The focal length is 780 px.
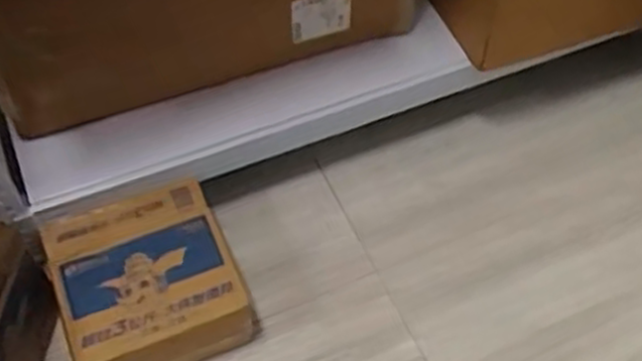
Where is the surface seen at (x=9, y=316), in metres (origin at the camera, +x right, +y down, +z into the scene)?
(-0.404, 0.178, 1.067)

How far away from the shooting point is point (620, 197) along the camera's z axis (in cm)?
115.2

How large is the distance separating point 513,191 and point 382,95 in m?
0.249

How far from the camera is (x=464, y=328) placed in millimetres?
1022

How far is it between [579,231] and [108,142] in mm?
669

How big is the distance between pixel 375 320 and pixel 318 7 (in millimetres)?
418

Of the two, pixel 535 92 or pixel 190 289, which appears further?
pixel 535 92

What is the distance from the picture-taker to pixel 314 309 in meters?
1.041

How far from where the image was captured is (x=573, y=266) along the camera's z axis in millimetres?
1077

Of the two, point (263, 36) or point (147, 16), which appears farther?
point (263, 36)

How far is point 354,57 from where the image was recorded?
1.128 m

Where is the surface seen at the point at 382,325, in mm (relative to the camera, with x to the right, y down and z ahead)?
(81, 191, 1025)

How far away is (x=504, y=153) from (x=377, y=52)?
253 mm

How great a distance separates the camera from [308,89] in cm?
108.3

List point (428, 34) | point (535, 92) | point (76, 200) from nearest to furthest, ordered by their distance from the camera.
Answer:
point (76, 200) → point (428, 34) → point (535, 92)

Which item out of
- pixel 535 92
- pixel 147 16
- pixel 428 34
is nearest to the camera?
pixel 147 16

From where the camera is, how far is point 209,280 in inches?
37.66

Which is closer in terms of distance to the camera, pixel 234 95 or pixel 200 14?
pixel 200 14

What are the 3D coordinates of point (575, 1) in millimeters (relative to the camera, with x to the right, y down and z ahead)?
(341, -241, 1019)

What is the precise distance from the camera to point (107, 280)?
0.974 m

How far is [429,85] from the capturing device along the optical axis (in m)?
1.110

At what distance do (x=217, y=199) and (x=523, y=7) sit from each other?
20.24 inches

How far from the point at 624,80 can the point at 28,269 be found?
94.8 cm
